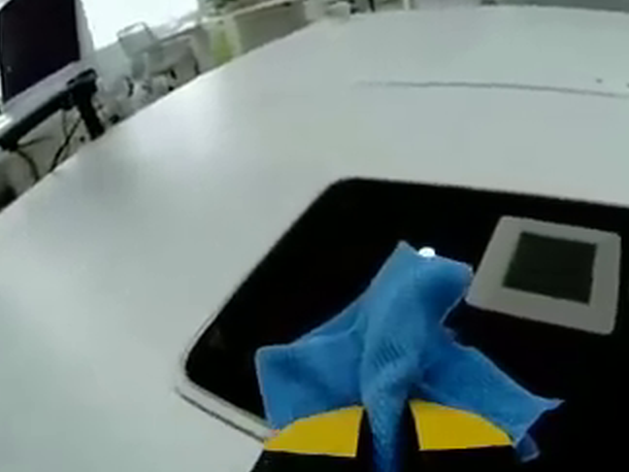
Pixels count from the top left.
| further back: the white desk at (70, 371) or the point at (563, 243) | the white desk at (70, 371) |
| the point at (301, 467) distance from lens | 7.6 cm |
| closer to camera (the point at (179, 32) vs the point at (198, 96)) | the point at (198, 96) |
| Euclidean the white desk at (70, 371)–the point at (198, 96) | 52.1 cm |
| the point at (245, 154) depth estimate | 35.4 cm |
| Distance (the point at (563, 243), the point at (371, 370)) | 11.4 cm |
